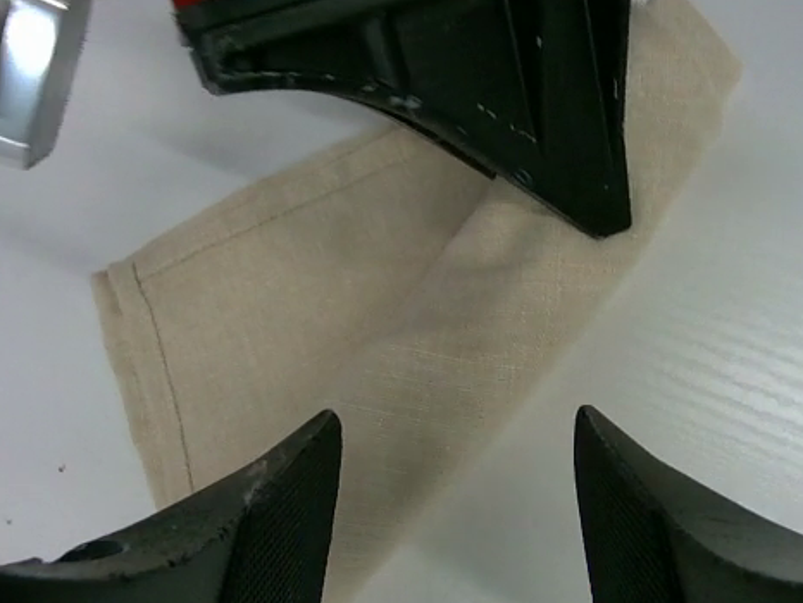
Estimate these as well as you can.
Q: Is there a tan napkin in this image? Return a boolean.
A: True
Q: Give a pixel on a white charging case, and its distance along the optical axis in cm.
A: There isn't a white charging case in this view.
